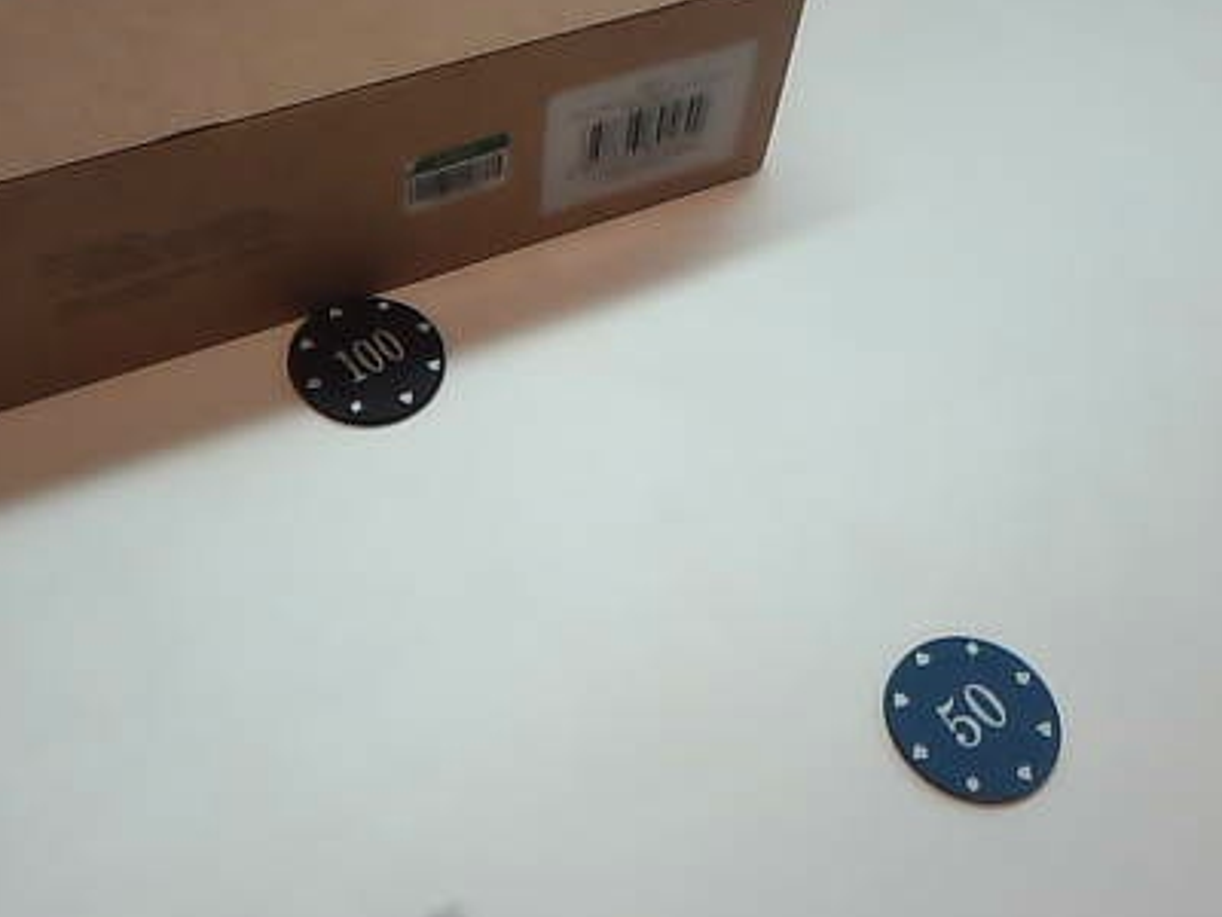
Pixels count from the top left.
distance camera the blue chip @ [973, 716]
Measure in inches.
About 12.0 in from the camera.

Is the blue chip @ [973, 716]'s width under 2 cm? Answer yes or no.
no

